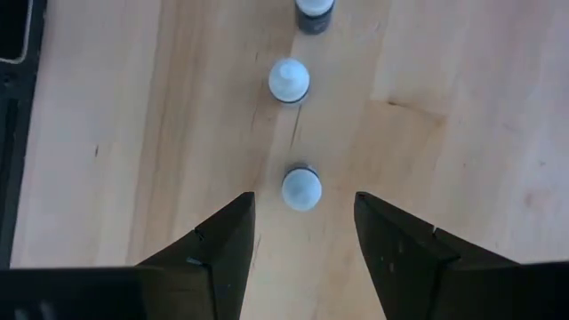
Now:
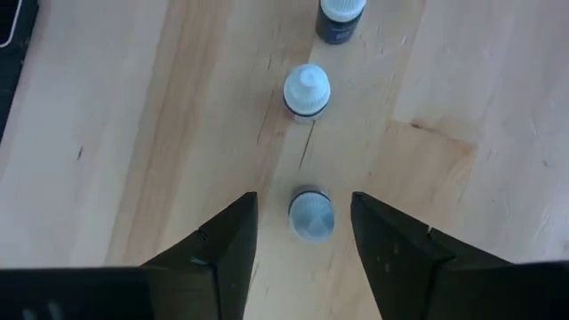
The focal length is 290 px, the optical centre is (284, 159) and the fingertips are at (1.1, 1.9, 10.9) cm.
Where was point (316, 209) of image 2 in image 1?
[305, 182]
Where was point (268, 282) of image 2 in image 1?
[269, 249]
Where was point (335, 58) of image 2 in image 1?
[316, 46]
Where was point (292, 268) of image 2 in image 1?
[289, 236]
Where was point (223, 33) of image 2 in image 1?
[212, 32]
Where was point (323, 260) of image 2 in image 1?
[314, 225]
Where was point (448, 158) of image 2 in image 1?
[423, 130]
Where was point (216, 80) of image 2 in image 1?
[210, 75]
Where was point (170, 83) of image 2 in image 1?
[169, 81]
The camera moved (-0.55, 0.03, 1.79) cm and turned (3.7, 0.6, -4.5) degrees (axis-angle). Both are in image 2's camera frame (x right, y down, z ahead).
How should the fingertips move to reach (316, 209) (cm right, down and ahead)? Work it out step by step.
Same point in image 1: (305, 182)
Lens distortion: small
Without the rotation = (305, 182) rotated by (-3.7, -0.6, 4.5) degrees = (299, 202)
Parallax in x = 299 - 316 = -17 px
Pixels from centre = 299 - 284 = 15 px
Depth = (focal length * move right - pixels from centre * move ahead) / parallax = (290 * (-0.55) - 15 * 1.79) / (-17) = (-159.5 - 26.85) / (-17) = -186.35 / (-17) = 11.0 cm
Right of the camera = (x - centre x) * depth / focal length = (316 - 284) * 11.0 / 290 = 1.2 cm
Down from the camera = (y - centre y) * depth / focal length = (209 - 159) * 11.0 / 290 = 1.9 cm
Offset = (right, down, depth) - fingertips = (1.2, 1.9, 11.0) - (1.1, 1.9, 10.9) = (0.1, 0.0, 0.1) cm
Between the fingers? yes
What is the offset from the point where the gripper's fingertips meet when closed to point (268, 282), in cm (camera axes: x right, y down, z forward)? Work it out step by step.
Same point in image 1: (269, 249)
Lens distortion: small
Without the rotation = (269, 249) rotated by (-3.7, -0.6, 4.5) degrees = (258, 268)
Parallax in y = 268 - 282 = -14 px
Pixels from centre = 268 - 159 = 109 px
Depth = (focal length * move down - pixels from centre * move ahead) / parallax = (290 * 0.03 - 109 * 1.79) / (-14) = (8.7 - 195.11) / (-14) = -186.41 / (-14) = 13.3 cm
Right of the camera = (x - centre x) * depth / focal length = (268 - 284) * 13.3 / 290 = -0.7 cm
Down from the camera = (y - centre y) * depth / focal length = (282 - 159) * 13.3 / 290 = 5.6 cm
Offset = (right, down, depth) - fingertips = (-0.7, 5.6, 13.3) - (1.1, 1.9, 10.9) = (-1.8, 3.7, 2.4) cm
Between the fingers? no
